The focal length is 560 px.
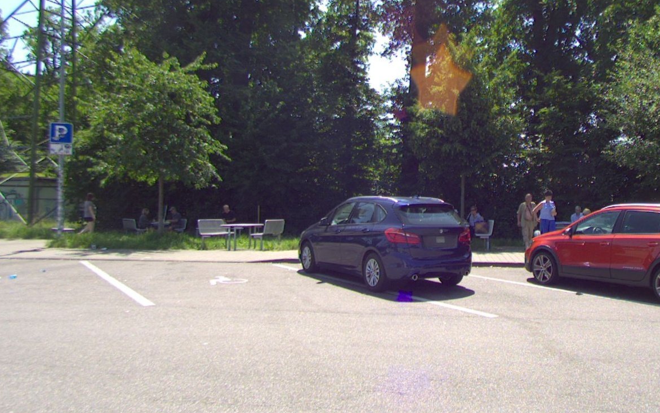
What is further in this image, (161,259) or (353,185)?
(353,185)

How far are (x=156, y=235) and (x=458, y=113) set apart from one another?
10.6m

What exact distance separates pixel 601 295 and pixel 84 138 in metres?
29.6

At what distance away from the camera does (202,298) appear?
869 cm

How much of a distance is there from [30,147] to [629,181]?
107 feet

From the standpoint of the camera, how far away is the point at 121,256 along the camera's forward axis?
15.1 meters

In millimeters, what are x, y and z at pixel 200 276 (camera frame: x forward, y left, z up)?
(11125, 2439, -1300)

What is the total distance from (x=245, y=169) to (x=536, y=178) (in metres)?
13.3

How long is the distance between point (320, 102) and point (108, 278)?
796 inches

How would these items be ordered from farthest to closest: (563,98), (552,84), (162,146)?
(563,98), (552,84), (162,146)

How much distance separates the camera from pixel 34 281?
10.8m

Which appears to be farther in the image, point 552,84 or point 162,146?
point 552,84

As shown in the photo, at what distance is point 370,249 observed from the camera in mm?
9665

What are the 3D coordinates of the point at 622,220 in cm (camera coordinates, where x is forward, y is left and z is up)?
(863, -478, -23)

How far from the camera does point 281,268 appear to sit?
1228 centimetres

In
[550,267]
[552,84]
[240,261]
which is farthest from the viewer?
[552,84]

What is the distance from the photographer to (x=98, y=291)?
9527 mm

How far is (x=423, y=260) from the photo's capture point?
8.79m

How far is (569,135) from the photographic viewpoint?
79.5 feet

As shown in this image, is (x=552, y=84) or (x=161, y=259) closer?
(x=161, y=259)

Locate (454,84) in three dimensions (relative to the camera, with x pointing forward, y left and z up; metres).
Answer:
(17.69, -4.05, 3.81)

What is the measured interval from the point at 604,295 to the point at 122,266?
10067mm

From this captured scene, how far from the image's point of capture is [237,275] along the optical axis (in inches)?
444
